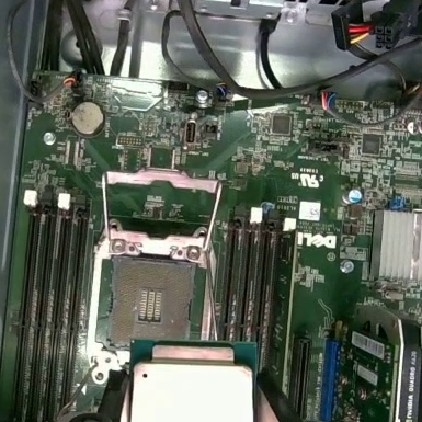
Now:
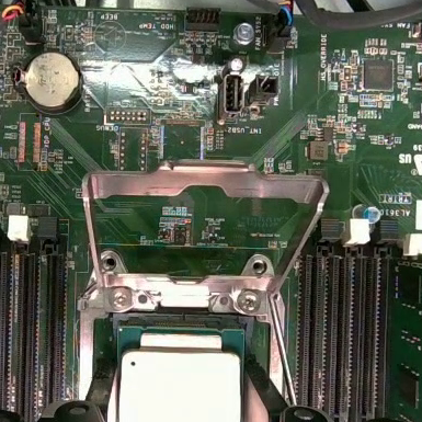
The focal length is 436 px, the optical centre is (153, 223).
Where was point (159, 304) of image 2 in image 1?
[141, 251]
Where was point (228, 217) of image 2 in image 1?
[186, 204]
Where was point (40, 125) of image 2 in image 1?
[78, 143]
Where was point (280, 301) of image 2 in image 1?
[212, 256]
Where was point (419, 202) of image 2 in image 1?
[301, 202]
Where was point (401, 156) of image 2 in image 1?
[292, 174]
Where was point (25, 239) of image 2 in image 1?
[67, 208]
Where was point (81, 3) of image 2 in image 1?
[107, 72]
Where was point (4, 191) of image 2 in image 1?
[55, 180]
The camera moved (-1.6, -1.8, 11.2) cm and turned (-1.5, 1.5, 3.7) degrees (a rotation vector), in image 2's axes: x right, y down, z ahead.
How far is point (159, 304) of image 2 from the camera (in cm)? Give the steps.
In image 1: (141, 251)
Lens distortion: small
With the camera's turn undone = (141, 251) rotated by (1.5, -1.5, -3.7) degrees = (131, 241)
Disparity in y = 241 - 304 = -63 px
Pixels from centre = 241 - 223 = 18 px
Depth = (focal length * move down - pixels from centre * move ahead) / disparity = (436 * (-1.8) - 18 * 11.2) / (-63) = (-784.8 - 201.6) / (-63) = -986.4 / (-63) = 15.7 cm
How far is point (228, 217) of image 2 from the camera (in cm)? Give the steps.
In image 1: (186, 204)
Lens distortion: small
With the camera's turn undone = (186, 204) rotated by (1.5, -1.5, -3.7) degrees = (173, 191)
Disparity in x = 173 - 228 = -55 px
Pixels from centre = 173 - 153 = 20 px
Depth = (focal length * move right - pixels from centre * move ahead) / disparity = (436 * (-1.6) - 20 * 11.2) / (-55) = (-697.6 - 224) / (-55) = -921.6 / (-55) = 16.8 cm
